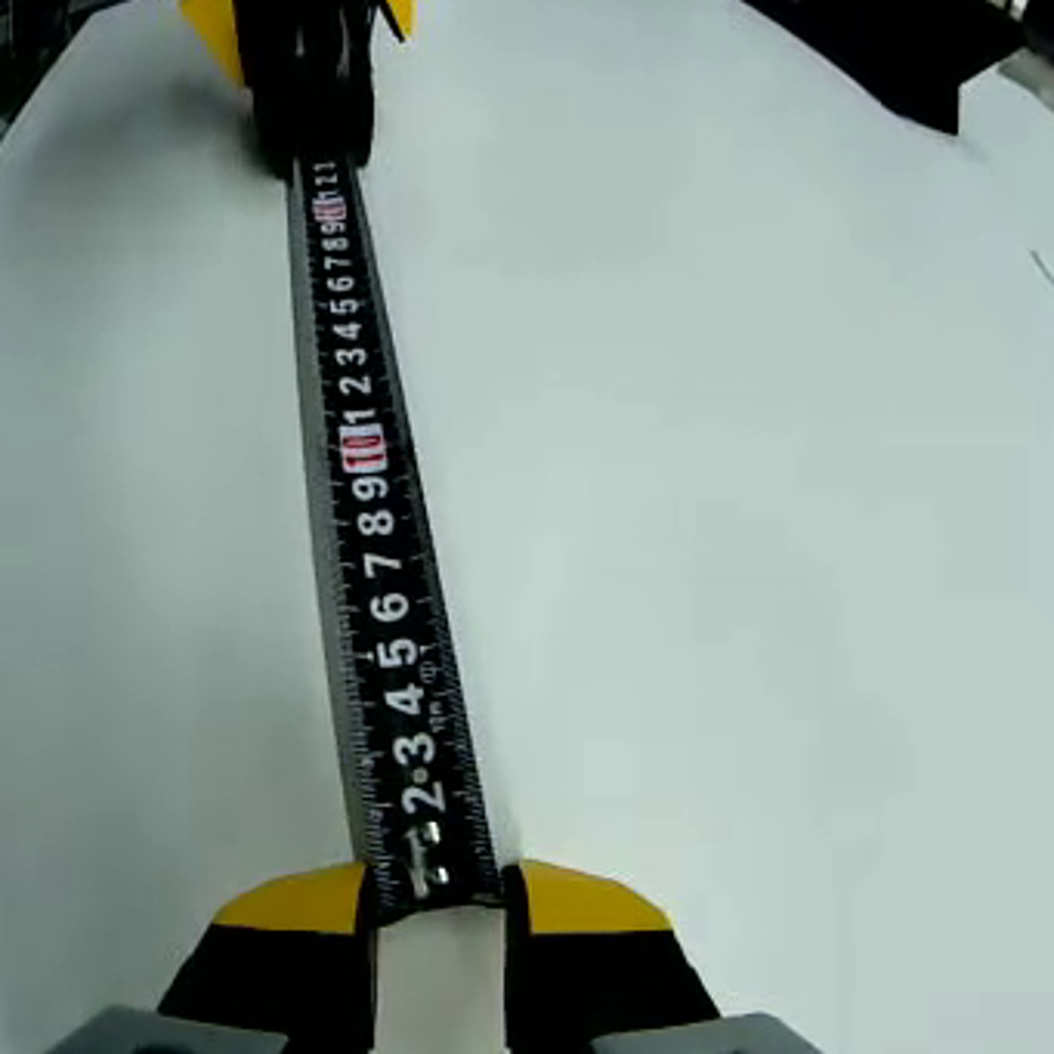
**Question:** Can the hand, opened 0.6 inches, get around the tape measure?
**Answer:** no

